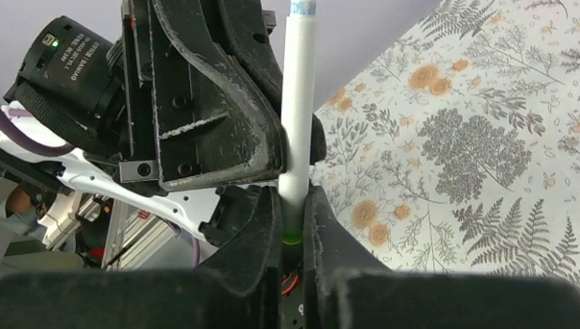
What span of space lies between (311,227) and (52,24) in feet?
0.741

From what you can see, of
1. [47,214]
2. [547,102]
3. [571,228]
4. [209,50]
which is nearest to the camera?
[209,50]

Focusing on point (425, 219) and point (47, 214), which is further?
point (47, 214)

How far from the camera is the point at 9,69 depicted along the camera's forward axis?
64.4cm

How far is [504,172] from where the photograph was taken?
1.423ft

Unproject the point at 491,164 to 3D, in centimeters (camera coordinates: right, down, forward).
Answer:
(22.0, -0.1, 44.9)

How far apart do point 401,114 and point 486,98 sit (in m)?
0.119

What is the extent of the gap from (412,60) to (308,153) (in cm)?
55.3

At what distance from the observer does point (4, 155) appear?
45.1cm

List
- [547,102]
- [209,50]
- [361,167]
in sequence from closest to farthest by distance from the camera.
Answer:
[209,50] < [547,102] < [361,167]

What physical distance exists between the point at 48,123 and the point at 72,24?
63 millimetres

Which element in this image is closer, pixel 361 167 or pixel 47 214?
pixel 361 167

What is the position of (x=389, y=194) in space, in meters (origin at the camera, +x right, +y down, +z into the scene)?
(0.126, 0.038, 0.526)

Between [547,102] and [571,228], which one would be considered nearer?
[571,228]

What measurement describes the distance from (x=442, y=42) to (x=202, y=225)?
16.79 inches

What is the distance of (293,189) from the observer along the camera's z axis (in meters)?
0.129

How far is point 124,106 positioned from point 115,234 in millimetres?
908

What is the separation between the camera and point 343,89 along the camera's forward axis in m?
0.711

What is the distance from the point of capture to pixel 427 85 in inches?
22.74

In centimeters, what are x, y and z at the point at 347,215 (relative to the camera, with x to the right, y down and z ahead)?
(7.6, 6.8, 55.8)

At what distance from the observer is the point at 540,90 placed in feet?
1.479

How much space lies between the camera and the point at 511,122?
0.456 metres

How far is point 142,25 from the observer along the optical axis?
190 millimetres
